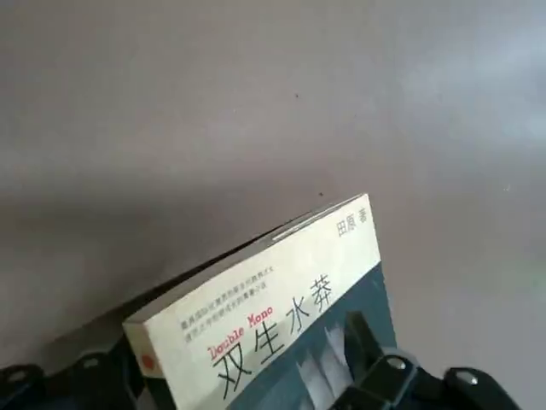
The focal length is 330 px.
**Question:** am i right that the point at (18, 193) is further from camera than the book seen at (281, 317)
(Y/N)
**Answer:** N

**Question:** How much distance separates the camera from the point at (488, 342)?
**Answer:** about 38.0 centimeters

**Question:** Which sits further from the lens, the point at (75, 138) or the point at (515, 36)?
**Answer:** the point at (515, 36)

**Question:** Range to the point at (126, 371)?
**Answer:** about 10.7 centimeters

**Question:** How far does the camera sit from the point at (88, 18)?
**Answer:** about 13.4 centimeters

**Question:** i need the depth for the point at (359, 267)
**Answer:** about 21.2 centimeters

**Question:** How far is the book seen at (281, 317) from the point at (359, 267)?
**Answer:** about 7.4 centimeters

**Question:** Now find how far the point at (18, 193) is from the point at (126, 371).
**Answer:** about 7.4 centimeters

